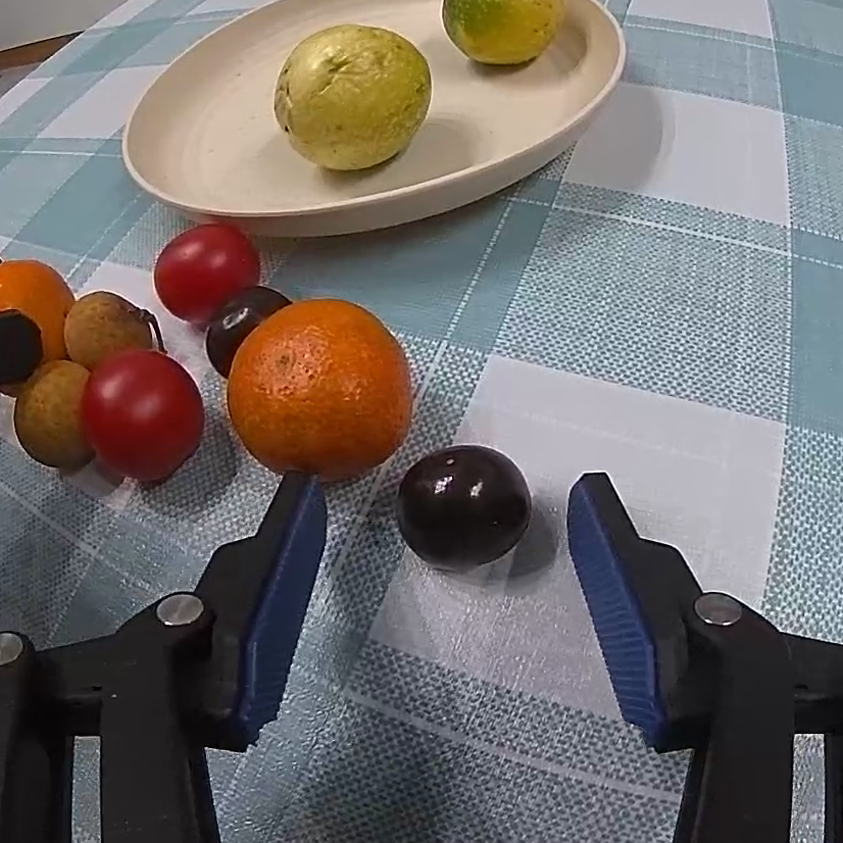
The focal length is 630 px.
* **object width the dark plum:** 2.6 cm
